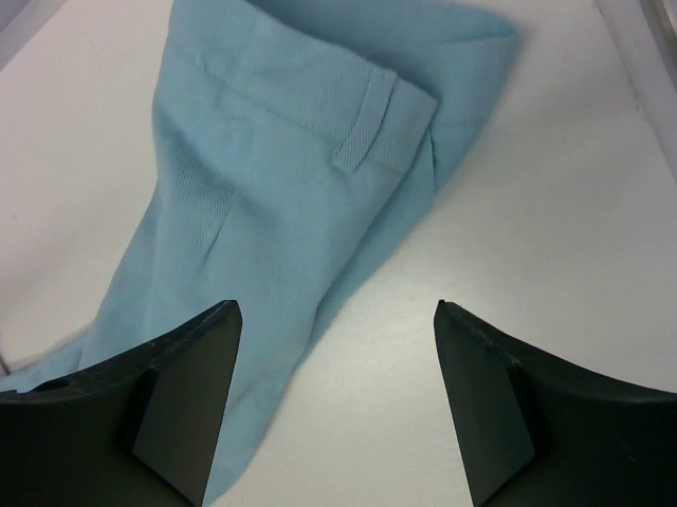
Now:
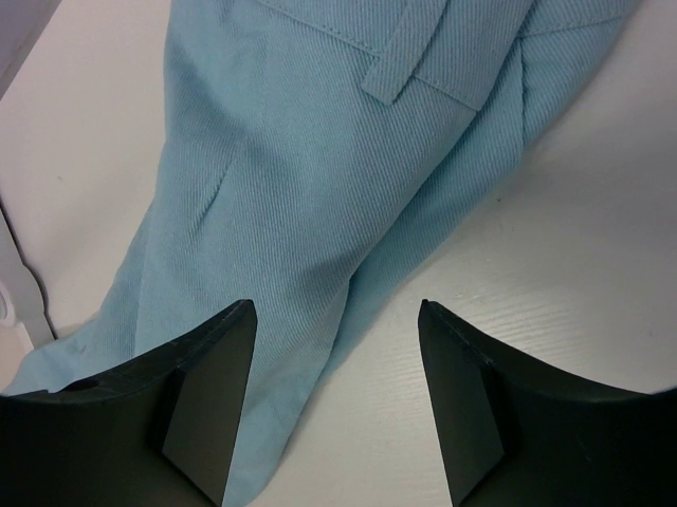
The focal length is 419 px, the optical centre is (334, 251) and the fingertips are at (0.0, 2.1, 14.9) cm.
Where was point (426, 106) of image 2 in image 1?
[374, 174]
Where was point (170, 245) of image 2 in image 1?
[179, 279]
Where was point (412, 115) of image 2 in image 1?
[365, 181]
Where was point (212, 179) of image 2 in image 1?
[213, 226]
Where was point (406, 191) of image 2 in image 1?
[362, 231]
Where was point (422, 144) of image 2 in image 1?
[373, 199]
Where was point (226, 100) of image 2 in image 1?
[216, 163]
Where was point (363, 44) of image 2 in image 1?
[330, 135]
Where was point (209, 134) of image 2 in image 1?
[207, 191]
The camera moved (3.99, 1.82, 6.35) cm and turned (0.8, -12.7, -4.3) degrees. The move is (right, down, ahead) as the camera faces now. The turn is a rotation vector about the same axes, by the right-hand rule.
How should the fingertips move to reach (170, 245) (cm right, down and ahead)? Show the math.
Match in image 1: (179, 279)
Lens distortion: small
Corrected for the turn = (179, 279) rotated by (-0.8, 12.7, 4.3) degrees = (276, 276)
Parallax in x = 276 - 170 = 106 px
Pixels from centre = 276 - 334 = -58 px
Depth = (focal length × move right - pixels from centre × move ahead) / parallax = (419 × 3.99 - (-58) × 6.35) / 106 = (1671.81 - (-368.3)) / 106 = 2040.11 / 106 = 19.2 cm
Right of the camera = (x - centre x) × depth / focal length = (170 - 334) × 19.2 / 419 = -7.5 cm
Down from the camera = (y - centre y) × depth / focal length = (245 - 251) × 19.2 / 419 = -0.3 cm
Offset = (right, down, depth) - fingertips = (-7.5, -0.3, 19.2) - (0.0, 2.1, 14.9) = (-7.5, -2.4, 4.3) cm
Would the fingertips close on that exact spot? no
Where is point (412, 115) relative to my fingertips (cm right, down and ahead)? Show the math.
Match in image 1: (365, 181)
Lens distortion: small
Corrected for the turn = (365, 181) rotated by (-0.8, 12.7, 4.3) degrees = (467, 190)
Parallax in y = 190 - 115 = 75 px
Pixels from centre = 190 - 251 = -61 px
Depth = (focal length × move down - pixels from centre × move ahead) / parallax = (419 × 1.82 - (-61) × 6.35) / 75 = (762.58 - (-387.35)) / 75 = 1149.93 / 75 = 15.3 cm
Right of the camera = (x - centre x) × depth / focal length = (412 - 334) × 15.3 / 419 = 2.8 cm
Down from the camera = (y - centre y) × depth / focal length = (115 - 251) × 15.3 / 419 = -5.0 cm
Offset = (right, down, depth) - fingertips = (2.8, -5.0, 15.3) - (0.0, 2.1, 14.9) = (2.8, -7.1, 0.4) cm
Would the fingertips close on that exact spot? no
